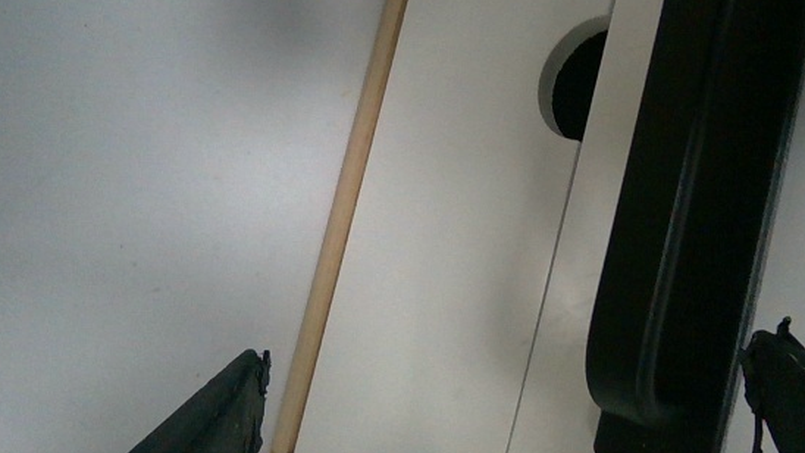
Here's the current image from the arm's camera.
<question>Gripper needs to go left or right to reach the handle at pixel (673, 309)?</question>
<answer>right</answer>
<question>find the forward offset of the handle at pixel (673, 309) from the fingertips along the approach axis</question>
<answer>approximately 1.8 cm</answer>
